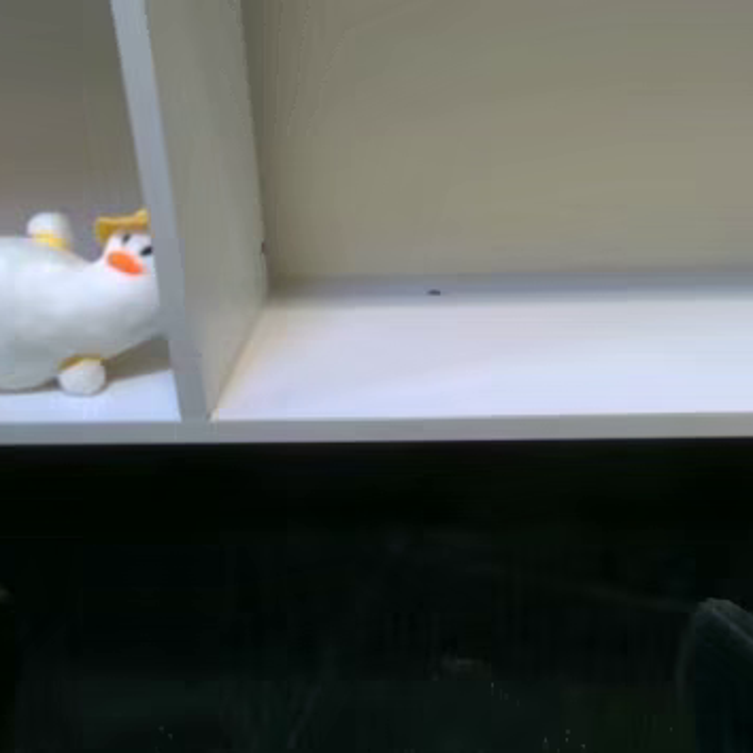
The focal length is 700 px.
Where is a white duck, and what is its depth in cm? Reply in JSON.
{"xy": [49, 311], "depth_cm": 32.1}
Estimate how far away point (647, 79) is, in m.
0.413
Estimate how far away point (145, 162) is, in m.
0.271
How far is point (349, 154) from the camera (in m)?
0.433
